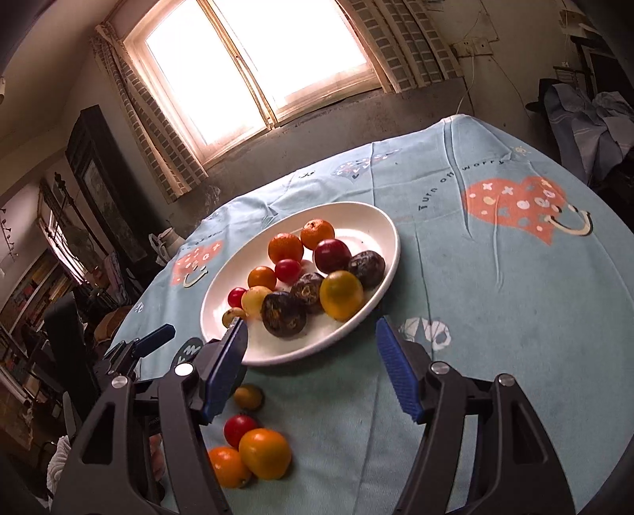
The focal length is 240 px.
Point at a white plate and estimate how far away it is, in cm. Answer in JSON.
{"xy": [380, 222], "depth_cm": 27.7}
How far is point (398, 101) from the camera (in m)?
0.85
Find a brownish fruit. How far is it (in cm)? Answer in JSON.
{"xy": [247, 396], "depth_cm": 18.1}
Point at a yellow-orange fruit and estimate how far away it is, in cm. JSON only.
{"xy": [341, 289], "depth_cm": 20.3}
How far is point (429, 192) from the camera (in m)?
0.30
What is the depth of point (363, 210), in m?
0.31
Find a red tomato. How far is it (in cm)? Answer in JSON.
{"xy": [239, 428], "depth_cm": 15.6}
